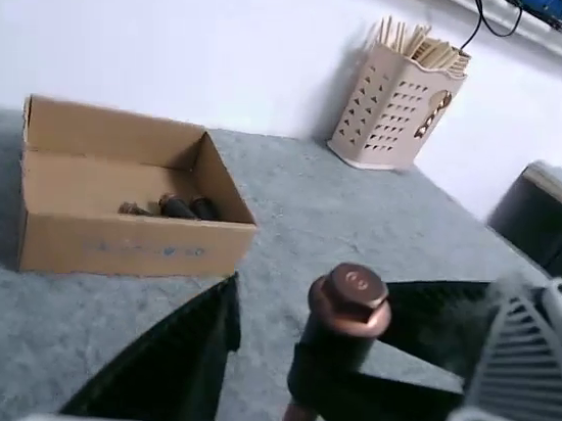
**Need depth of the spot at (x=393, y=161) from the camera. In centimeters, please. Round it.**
Its depth is about 65 centimeters.

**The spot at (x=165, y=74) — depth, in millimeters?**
It's 503 millimeters away.

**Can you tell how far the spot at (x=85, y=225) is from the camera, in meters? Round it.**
Close to 0.27 meters.

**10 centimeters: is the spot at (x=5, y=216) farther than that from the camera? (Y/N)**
Y.

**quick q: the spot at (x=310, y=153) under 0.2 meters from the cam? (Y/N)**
N.

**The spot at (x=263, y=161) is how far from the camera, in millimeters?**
About 474 millimeters from the camera.

